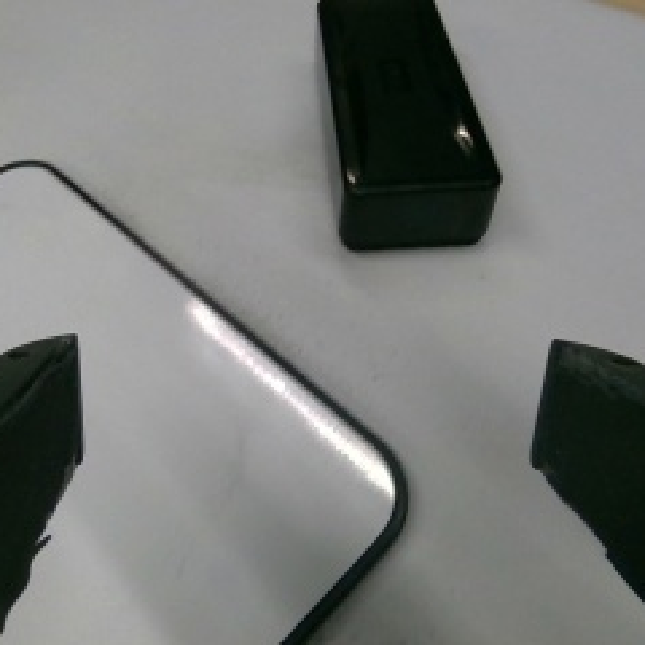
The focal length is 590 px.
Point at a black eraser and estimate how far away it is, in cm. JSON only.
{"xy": [415, 151], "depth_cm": 18.8}
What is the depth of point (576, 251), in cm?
19.3
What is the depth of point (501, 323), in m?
0.18
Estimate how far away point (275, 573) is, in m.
0.14
